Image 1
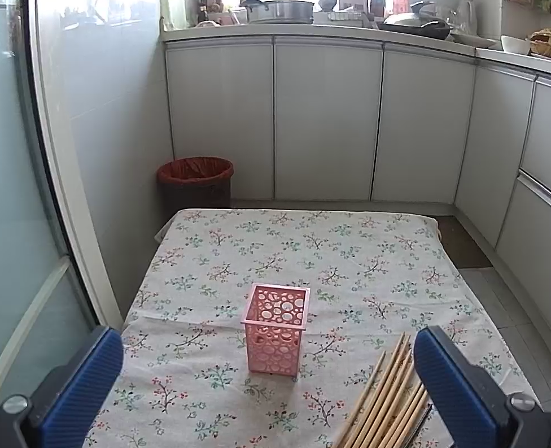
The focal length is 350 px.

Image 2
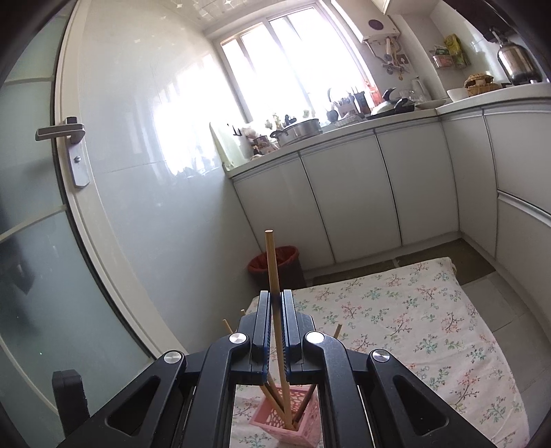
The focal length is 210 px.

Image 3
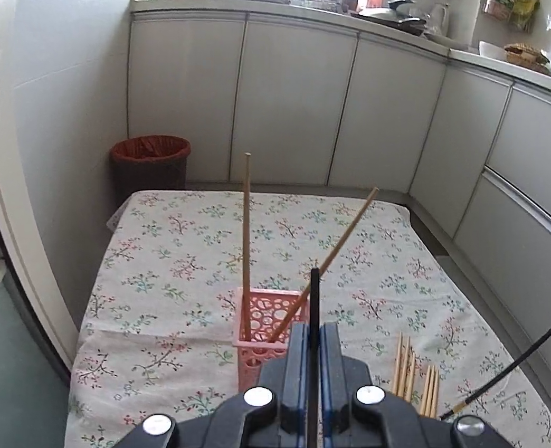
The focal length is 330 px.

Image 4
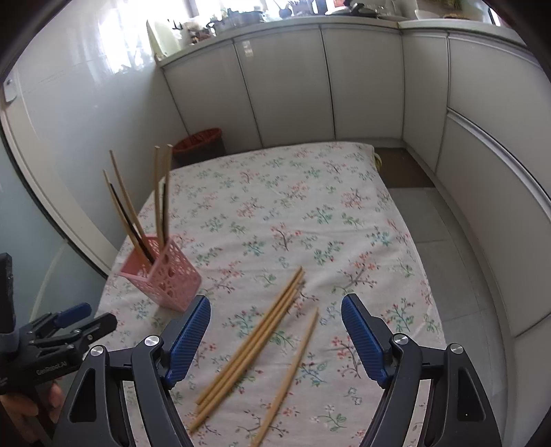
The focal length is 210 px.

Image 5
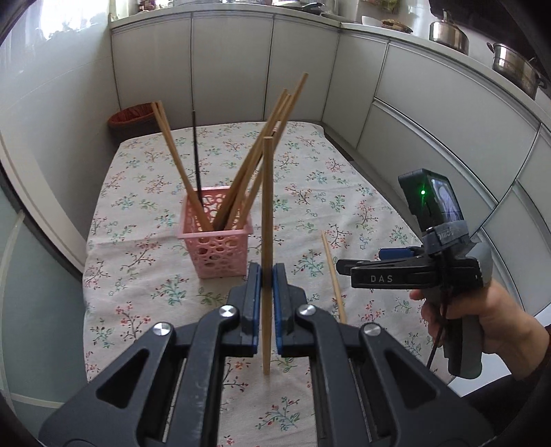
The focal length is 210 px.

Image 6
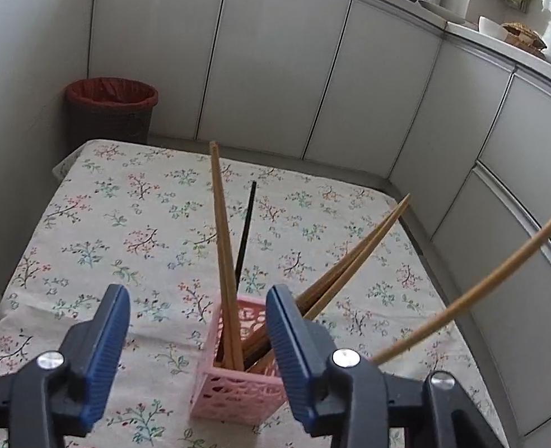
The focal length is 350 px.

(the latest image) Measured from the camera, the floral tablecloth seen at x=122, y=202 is 44.5 cm away.
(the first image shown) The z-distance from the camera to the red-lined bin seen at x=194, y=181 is 104.6 cm.
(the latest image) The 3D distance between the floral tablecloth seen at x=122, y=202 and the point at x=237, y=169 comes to 22.3 cm.
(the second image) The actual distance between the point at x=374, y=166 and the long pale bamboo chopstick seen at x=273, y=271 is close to 99.6 cm.
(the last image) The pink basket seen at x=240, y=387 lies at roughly 23.0 cm from the camera.
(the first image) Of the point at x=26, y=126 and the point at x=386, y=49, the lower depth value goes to the point at x=26, y=126.
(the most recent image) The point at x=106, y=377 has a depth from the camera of 7.7 cm.
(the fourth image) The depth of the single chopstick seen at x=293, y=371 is 20.9 cm.
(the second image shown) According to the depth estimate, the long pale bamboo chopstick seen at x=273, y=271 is 12.1 cm from the camera.
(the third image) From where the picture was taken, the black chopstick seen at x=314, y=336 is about 11.2 cm away.
